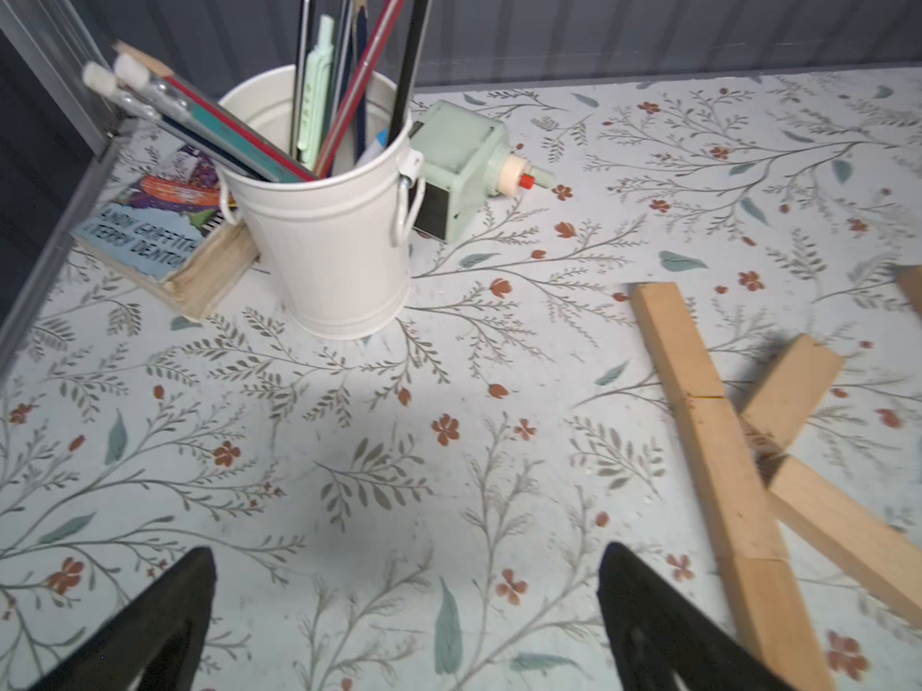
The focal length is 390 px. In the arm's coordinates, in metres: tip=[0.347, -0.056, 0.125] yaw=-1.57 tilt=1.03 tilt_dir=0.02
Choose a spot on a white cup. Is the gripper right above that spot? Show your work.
White cup: at (335, 238)
Going straight down, the gripper lands at: (413, 584)
Offset right in the image ≈ -0.034 m
Offset up in the image ≈ 0.131 m
Image right, in the arm's axes = (cos(yaw), sin(yaw)) = (cos(-1.57), sin(-1.57)) = (0.001, -1.000)
Image up, in the arm's axes = (-sin(yaw), cos(yaw)) = (1.000, 0.001)
Move = offset right × image right + offset up × image up = -0.034 × (0.001, -1.000) + 0.131 × (1.000, 0.001) = (0.131, 0.034) m
New position = tip + move = (0.347, -0.056) + (0.131, 0.034) = (0.478, -0.022) m
Distance to move = √(0.131² + 0.034²) = 0.135 m
Lined up (within 0.02 m)? 0.135 ≥ 0.02, so no
